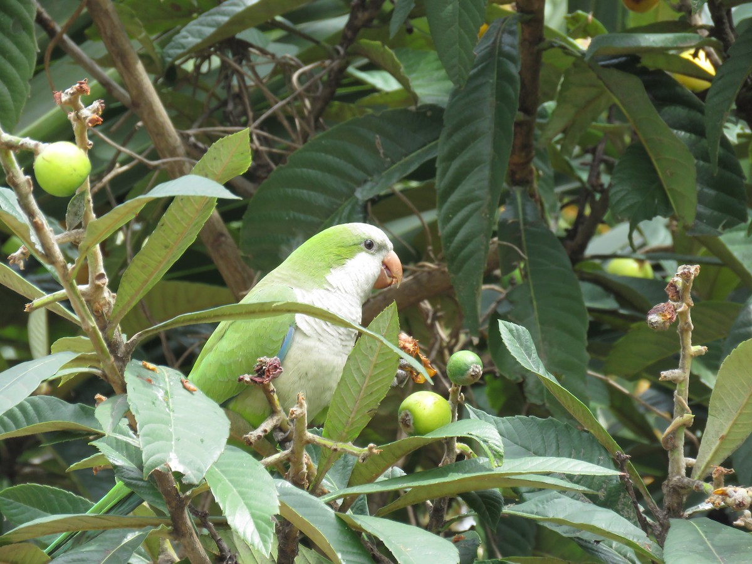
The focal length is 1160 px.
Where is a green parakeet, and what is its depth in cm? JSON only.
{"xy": [292, 334], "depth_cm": 62.0}
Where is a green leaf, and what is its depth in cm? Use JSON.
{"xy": [477, 160], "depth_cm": 69.7}
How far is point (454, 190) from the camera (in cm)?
69.9
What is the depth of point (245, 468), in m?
0.462
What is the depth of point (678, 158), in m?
0.675
